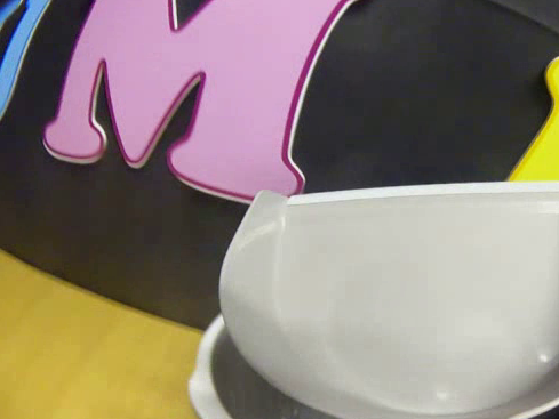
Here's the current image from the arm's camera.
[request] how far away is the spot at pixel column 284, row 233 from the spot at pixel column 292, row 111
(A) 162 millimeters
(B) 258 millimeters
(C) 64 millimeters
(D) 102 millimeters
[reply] A
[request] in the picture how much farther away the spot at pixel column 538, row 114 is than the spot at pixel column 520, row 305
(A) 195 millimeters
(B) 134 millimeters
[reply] B
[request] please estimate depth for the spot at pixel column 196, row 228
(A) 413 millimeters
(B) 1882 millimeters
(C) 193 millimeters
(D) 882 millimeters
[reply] A
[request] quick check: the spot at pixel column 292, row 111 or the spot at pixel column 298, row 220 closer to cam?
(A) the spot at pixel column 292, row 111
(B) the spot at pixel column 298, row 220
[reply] B
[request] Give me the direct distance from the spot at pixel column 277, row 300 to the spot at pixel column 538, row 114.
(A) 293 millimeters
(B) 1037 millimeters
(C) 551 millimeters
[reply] A
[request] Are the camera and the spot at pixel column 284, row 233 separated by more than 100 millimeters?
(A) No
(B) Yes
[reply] B
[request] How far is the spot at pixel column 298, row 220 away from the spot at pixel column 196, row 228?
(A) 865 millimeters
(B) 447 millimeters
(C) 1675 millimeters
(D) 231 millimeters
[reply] D
